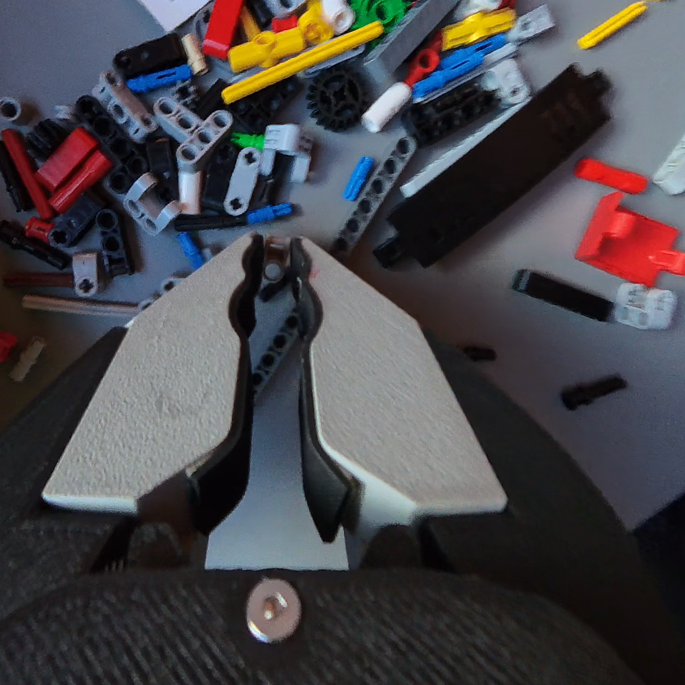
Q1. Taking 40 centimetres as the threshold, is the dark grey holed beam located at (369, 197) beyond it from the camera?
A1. No

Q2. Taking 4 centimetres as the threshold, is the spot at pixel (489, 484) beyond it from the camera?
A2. Yes

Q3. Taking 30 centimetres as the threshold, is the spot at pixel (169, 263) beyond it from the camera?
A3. No

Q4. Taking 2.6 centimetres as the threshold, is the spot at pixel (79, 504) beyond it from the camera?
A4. Yes

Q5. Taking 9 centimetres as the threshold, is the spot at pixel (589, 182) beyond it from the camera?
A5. Yes

